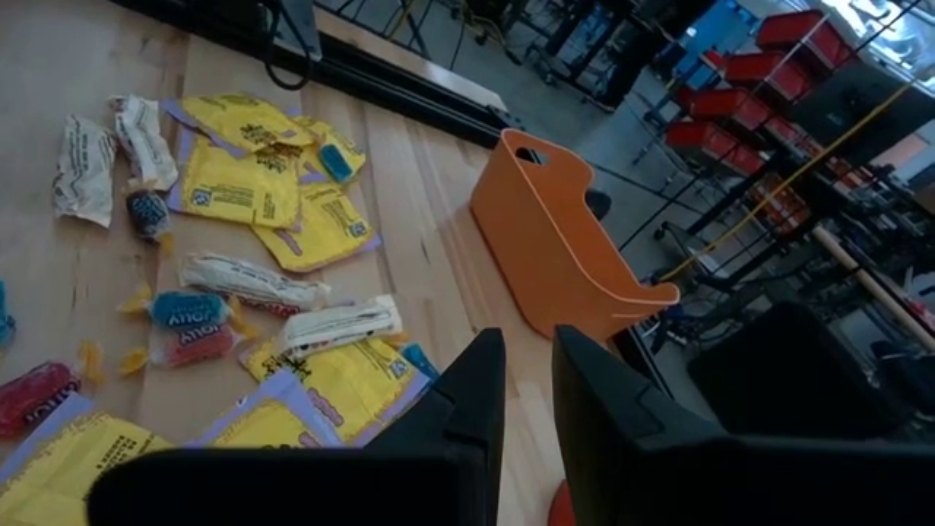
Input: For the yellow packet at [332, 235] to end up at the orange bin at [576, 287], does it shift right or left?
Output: Right.
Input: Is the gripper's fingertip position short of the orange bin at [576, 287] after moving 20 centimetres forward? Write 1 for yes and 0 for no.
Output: 1
